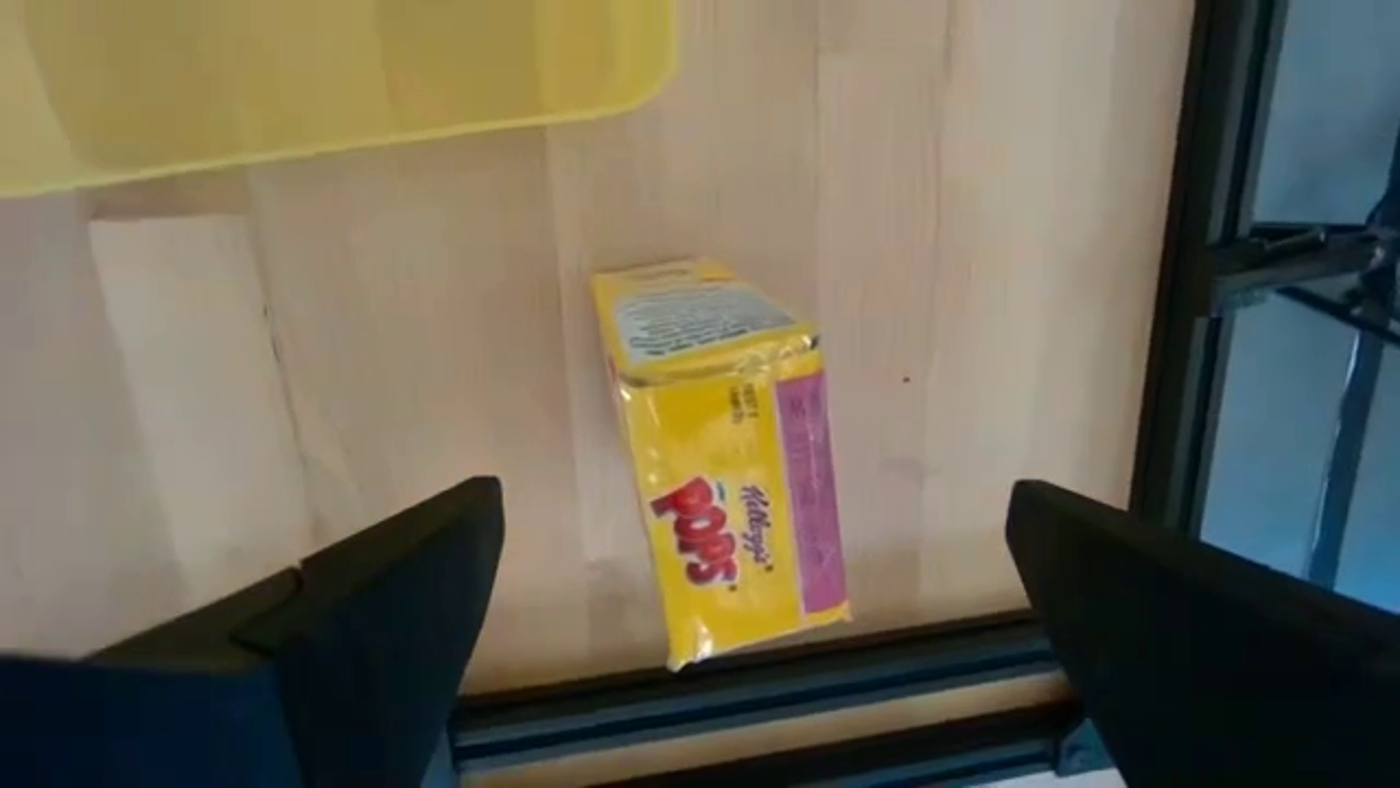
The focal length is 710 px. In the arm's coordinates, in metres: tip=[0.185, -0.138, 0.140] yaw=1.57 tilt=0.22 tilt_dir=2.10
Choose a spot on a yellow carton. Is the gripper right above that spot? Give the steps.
Yellow carton: pixel (712, 351)
Spot straight below the gripper: (719, 445)
Gap right in the picture ≈ 0.000 m
Gap up in the picture ≈ 0.018 m
Picture right, in the arm's axes = (cos(yaw), sin(yaw)) = (cos(1.57), sin(1.57)) = (0.001, 1.000)
Picture up, in the arm's axes = (-sin(yaw), cos(yaw)) = (-1.000, 0.001)
Move = gap right × picture right + gap up × picture up = 0.000 × (0.001, 1.000) + 0.018 × (-1.000, 0.001) = (-0.018, 0.000) m
Goal = tip + move = (0.185, -0.138) + (-0.018, 0.000) = (0.167, -0.138) m
Distance to move = √((-0.018)² + 0.000²) = 0.018 m
Lined up (within 0.02 m)? 0.018 < 0.02, so yes
